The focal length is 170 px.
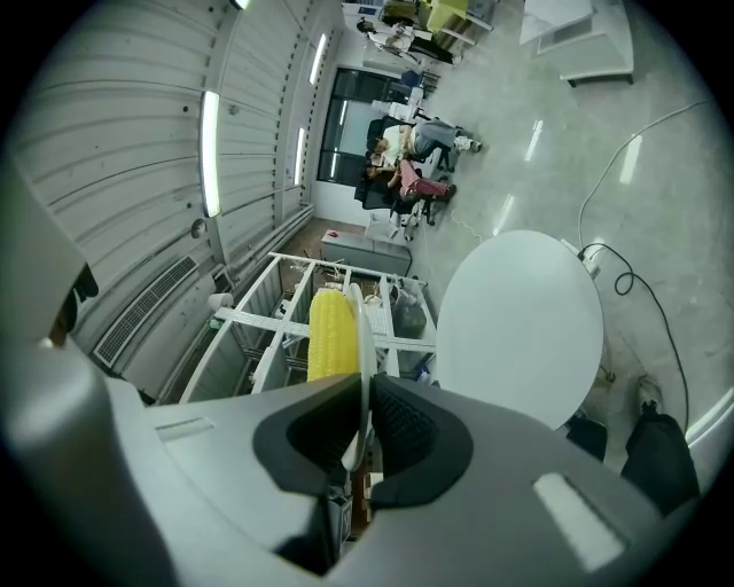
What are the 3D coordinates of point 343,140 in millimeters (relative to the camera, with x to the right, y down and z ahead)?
(-635, -3725, 3435)

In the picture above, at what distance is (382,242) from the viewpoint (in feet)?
9.114

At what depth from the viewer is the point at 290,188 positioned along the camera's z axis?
2.962 meters

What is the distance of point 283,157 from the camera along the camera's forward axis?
2393mm

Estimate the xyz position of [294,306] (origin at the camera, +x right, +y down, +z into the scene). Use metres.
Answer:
(-0.579, 0.117, 1.268)

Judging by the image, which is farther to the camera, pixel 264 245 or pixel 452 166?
pixel 264 245

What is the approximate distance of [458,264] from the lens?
158.8cm

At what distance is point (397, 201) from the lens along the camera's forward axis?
2033 millimetres

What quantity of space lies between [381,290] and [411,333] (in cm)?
52.5

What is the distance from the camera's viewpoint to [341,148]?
3556 mm

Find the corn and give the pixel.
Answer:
[333,333]

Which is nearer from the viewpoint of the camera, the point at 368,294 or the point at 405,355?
the point at 405,355

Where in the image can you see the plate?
(364, 344)

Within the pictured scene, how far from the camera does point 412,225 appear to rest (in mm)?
2504

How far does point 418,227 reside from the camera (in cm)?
272.1

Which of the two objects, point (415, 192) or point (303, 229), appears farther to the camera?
point (303, 229)

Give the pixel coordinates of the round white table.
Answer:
(522, 321)

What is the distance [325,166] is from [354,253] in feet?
10.106

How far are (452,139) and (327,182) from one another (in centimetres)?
372.0

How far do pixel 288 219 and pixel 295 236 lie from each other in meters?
0.392
